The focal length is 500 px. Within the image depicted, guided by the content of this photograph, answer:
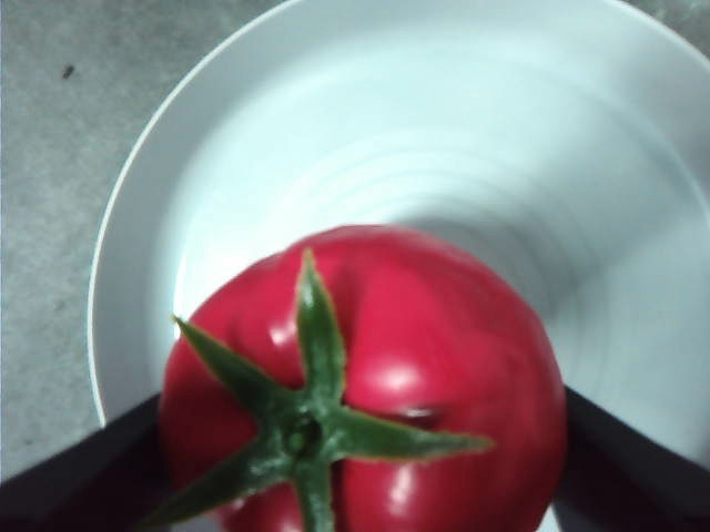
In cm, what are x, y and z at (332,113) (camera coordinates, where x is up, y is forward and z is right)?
(4.4, 14.5, -0.9)

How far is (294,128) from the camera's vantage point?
14.7 cm

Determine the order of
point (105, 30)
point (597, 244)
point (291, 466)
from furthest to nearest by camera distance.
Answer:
point (105, 30) → point (597, 244) → point (291, 466)

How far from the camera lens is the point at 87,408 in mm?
163

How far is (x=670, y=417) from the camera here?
0.133m

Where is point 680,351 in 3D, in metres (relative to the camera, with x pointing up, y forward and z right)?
(-0.023, 0.132, 0.083)

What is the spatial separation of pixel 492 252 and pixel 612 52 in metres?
0.058

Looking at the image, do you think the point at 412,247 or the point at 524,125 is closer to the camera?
the point at 412,247

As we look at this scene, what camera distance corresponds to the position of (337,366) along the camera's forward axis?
6.9 cm

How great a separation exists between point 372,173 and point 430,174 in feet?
0.055

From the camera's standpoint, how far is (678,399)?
0.433 ft

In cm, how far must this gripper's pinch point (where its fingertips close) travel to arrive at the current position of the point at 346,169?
6.2

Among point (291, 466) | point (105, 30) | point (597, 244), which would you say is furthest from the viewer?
point (105, 30)

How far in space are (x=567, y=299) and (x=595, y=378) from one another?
22 millimetres

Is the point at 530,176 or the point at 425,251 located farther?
the point at 530,176

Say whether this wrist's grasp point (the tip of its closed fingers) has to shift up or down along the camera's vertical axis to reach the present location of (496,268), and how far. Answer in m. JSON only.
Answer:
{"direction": "up", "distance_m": 0.028}

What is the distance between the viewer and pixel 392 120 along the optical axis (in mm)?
143

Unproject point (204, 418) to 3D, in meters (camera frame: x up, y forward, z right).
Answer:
(-0.023, 0.076, -0.024)

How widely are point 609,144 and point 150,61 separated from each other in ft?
0.454

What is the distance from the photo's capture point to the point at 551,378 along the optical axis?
0.267 ft

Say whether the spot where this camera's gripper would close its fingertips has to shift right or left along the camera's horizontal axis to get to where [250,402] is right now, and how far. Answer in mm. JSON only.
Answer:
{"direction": "left", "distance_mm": 17}

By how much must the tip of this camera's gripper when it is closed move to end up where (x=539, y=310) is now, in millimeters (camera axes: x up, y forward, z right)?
(17, 15, 48)

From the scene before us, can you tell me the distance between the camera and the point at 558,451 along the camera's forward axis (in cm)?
8.0

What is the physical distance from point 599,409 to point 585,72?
8.6 cm

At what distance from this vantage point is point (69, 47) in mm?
163

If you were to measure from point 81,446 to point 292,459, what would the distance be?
0.142ft
